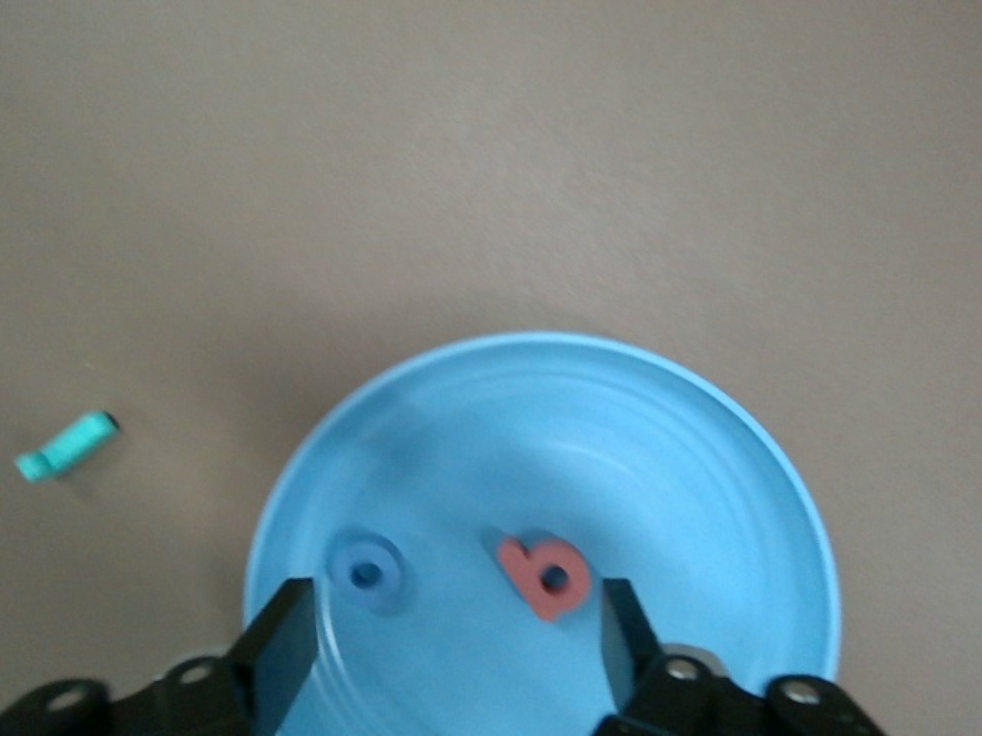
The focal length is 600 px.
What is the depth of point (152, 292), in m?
0.219
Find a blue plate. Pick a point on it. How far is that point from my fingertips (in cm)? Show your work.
Where the fingertips would meet: pixel (458, 599), depth ≈ 16.4 cm
Blue plate: pixel (585, 440), depth ≈ 21.3 cm
Forward = object depth - fingertip depth = 21.3 - 16.4 = 4.9 cm
Right of the fingertips ≈ 4.2 cm
Down from the fingertips ≈ -3.9 cm
Total distance = √(forward² + right² + down²) = √(4.9² + 4.2² + (-3.9)²) = 7.5 cm
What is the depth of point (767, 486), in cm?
20.0
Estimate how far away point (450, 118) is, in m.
0.211
